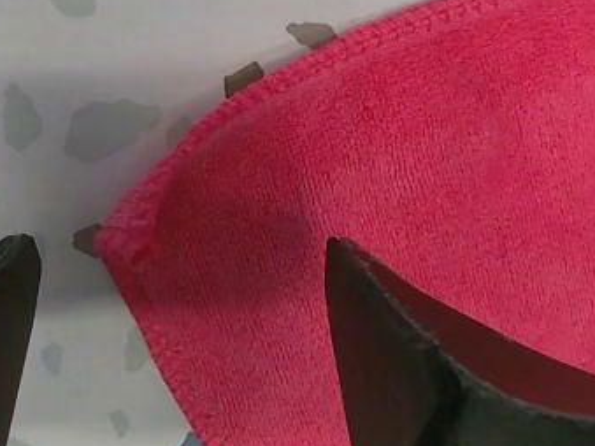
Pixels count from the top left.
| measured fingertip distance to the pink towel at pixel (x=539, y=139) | 90 mm |
